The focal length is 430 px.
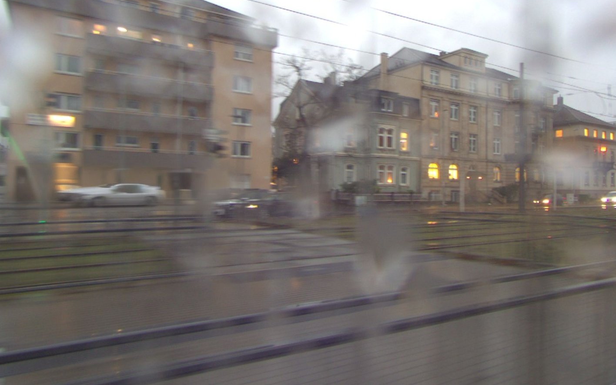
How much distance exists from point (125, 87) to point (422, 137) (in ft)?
108

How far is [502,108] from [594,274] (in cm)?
5777

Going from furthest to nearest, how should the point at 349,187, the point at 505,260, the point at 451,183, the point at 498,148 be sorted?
1. the point at 498,148
2. the point at 451,183
3. the point at 349,187
4. the point at 505,260

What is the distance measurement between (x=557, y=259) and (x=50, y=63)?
3475cm

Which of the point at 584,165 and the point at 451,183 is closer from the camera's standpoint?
the point at 451,183

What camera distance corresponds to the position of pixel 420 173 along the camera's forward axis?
50.8 meters

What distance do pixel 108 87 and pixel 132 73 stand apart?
7.26 ft

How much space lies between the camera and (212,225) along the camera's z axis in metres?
14.9

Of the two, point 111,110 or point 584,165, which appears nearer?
point 111,110

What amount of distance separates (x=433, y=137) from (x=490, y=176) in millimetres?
10998

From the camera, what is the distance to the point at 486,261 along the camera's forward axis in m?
8.21

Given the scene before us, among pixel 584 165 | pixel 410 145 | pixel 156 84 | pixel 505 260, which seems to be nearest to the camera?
pixel 505 260

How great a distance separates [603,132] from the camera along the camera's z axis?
72.8 meters

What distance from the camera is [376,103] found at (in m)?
45.7

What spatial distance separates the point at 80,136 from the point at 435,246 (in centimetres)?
3042

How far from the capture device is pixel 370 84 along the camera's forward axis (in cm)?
763

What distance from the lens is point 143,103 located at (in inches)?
1374

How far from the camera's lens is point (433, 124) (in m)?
51.9

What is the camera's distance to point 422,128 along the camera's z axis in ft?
167

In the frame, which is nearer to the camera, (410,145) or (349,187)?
(349,187)

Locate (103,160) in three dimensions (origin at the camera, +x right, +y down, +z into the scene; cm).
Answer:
(-1580, -239, 3342)

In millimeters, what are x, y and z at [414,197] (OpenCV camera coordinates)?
(11537, 487, 46115)

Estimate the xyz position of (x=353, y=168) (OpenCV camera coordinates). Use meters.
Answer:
(4.85, -2.49, 45.72)
